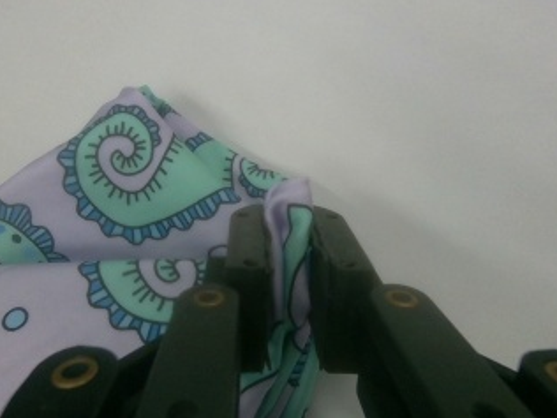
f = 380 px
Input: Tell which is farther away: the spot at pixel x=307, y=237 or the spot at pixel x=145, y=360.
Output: The spot at pixel x=307, y=237 is farther.
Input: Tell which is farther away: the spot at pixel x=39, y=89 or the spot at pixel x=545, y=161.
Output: The spot at pixel x=39, y=89 is farther.
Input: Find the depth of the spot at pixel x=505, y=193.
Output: That's 0.120 meters.
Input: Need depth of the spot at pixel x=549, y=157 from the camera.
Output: 0.121 meters from the camera.
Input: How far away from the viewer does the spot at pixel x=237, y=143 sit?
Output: 0.137 meters or so.
